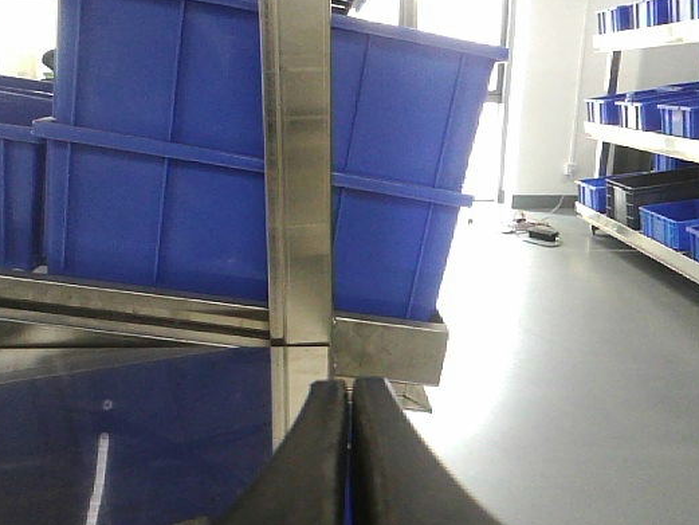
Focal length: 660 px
1. What is the depth value of the point at (550, 478) in cm?
200
2. The point at (154, 489) further away than the point at (110, 54)?
no
3. What's the depth to the point at (81, 108) in cm?
69
4. How much distance lies between the point at (244, 286) and the point at (110, 54), point to point in cm?
28
5. The point at (81, 108) to the point at (154, 489), how far in cm?
44
6. Is it more than 160 cm from the camera to the point at (203, 75)?
no
7. what is distance of the point at (244, 286) to the camera
I need it in cm.
75
